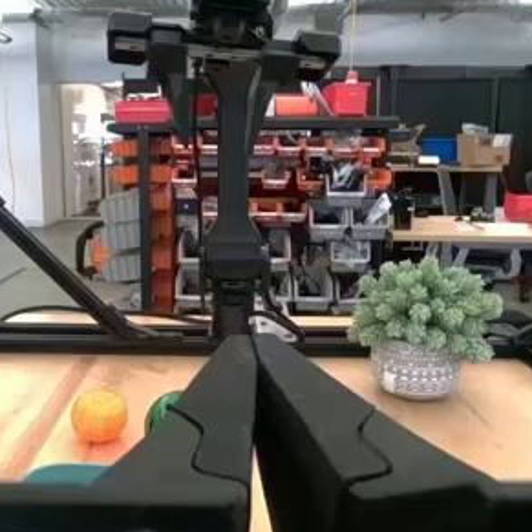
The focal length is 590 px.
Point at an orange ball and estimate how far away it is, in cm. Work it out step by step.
Position in the image: (101, 408)
Opposite edges: (71, 420), (126, 412)
Span in the image = √((126 - 71)² + (420 - 412)²) = 56 px
Real span ≈ 4.9 cm
Distance from the camera = focal length × real span / span in the image = 590 × 4.9 / 56 = 51.6 cm
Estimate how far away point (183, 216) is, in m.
2.532
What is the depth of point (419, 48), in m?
4.298
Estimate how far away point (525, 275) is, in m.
3.488
